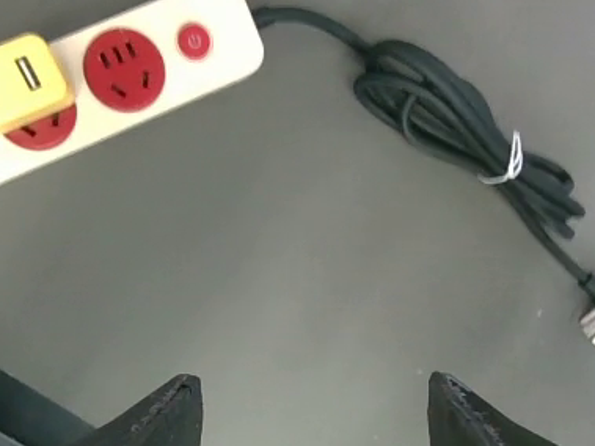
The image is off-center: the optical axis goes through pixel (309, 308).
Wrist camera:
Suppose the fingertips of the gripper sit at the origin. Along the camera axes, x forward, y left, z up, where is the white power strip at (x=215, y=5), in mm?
(143, 46, 164)
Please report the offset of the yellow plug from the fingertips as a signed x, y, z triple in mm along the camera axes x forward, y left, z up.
(96, 122, 110)
